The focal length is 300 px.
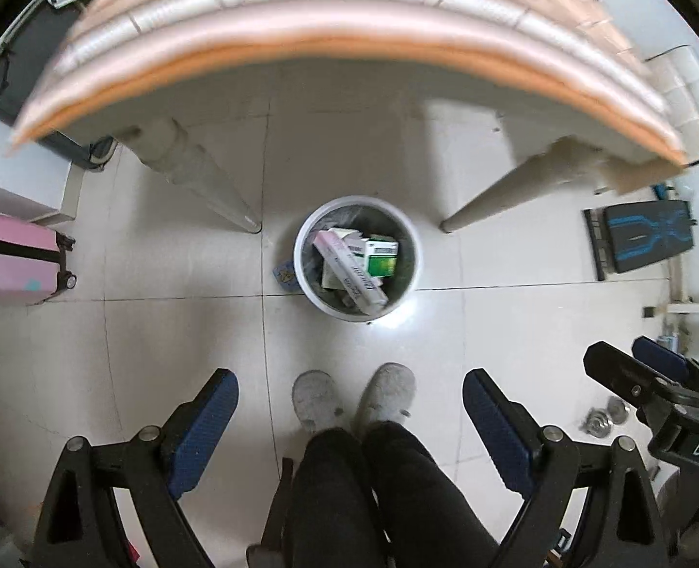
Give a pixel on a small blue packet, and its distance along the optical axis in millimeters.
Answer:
(284,276), 760 millimeters

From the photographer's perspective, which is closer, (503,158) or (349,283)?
(349,283)

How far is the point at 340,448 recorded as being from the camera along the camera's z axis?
55.9 cm

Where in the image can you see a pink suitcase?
[12, 266]

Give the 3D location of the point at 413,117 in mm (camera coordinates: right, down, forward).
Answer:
(201, -523, 809)

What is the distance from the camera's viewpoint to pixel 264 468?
743 millimetres

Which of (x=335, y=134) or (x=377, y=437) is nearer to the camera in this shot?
(x=377, y=437)

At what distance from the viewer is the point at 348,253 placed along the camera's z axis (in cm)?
58.6

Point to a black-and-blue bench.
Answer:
(647, 237)

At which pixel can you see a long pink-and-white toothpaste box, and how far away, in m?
(349, 273), 0.582 m

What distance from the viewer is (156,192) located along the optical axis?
0.74 metres

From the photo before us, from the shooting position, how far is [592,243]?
83.1cm

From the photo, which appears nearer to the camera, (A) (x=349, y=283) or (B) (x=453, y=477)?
(A) (x=349, y=283)

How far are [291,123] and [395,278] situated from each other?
56.6 centimetres

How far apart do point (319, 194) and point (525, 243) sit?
0.65 meters

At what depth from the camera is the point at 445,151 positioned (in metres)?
0.81

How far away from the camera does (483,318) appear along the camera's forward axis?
0.79 metres

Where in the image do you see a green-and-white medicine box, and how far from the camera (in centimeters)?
(381, 260), 60.6 centimeters

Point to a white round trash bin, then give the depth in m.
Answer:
[305, 239], 0.627 m

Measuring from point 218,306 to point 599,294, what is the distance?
1.31m

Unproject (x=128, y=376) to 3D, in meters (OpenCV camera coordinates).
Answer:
(-0.713, 0.299, 0.725)

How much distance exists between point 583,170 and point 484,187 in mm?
529

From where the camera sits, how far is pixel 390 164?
2.617ft
